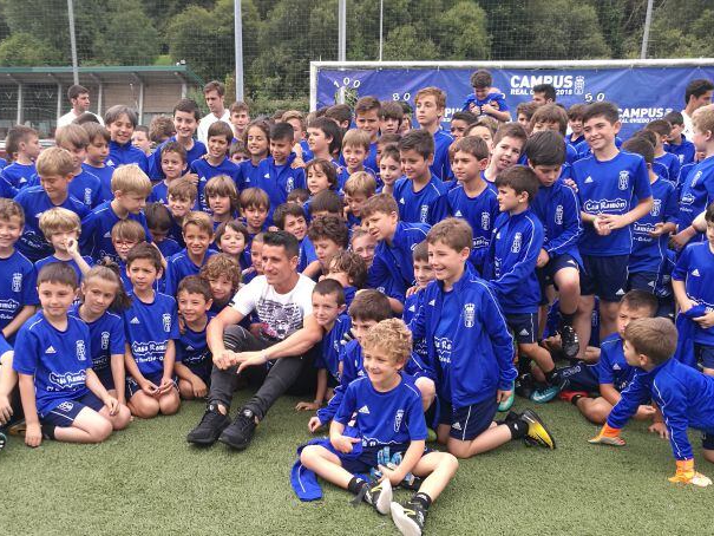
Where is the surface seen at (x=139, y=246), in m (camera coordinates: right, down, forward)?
(-1.34, -0.13, 3.78)

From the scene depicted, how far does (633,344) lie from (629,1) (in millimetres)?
21366

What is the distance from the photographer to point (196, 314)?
3925mm

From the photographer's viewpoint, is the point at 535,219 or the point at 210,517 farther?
the point at 535,219

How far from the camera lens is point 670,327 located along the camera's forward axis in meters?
3.10

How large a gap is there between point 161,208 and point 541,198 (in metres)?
2.66

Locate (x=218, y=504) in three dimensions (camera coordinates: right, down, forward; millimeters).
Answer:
(-627, 1073, 2792)

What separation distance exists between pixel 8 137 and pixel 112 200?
1.53 metres

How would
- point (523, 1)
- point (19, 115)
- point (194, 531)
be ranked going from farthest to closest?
point (19, 115)
point (523, 1)
point (194, 531)

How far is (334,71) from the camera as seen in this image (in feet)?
32.9

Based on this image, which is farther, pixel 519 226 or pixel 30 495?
pixel 519 226

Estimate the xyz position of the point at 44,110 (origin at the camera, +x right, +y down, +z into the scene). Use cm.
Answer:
(-1229, -619, 2387)

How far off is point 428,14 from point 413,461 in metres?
22.4

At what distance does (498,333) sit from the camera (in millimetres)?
3229

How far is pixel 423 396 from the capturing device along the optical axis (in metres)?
3.24

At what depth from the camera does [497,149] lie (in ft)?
14.8

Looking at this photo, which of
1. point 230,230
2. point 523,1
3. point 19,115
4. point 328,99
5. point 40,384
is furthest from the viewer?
point 19,115

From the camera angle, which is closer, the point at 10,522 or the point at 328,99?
the point at 10,522

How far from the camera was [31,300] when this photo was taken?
12.8 feet

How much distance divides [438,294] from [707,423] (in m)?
1.43

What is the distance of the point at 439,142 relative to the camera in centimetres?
539

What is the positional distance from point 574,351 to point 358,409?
1.96 metres

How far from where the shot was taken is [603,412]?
372 cm
